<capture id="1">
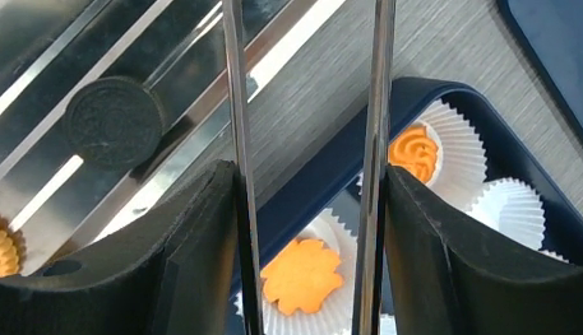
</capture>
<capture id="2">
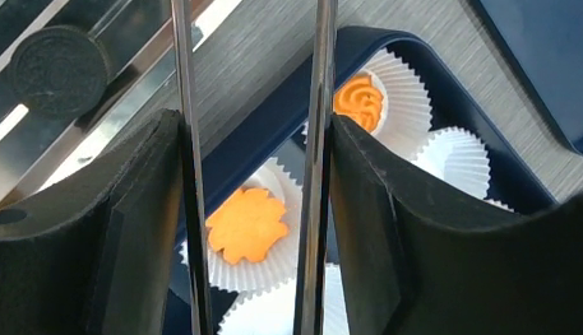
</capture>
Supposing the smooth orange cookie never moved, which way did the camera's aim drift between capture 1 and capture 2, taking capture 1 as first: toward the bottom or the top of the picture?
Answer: the bottom
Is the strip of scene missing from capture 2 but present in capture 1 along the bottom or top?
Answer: top
